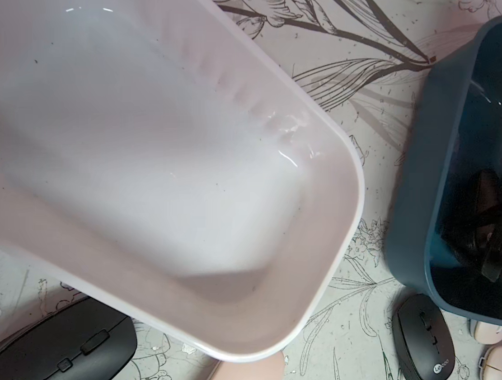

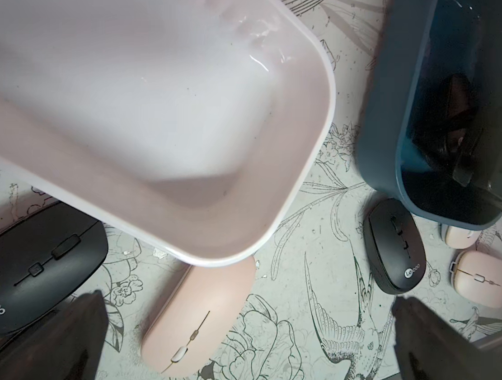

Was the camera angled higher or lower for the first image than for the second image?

higher

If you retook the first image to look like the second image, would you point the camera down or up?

down

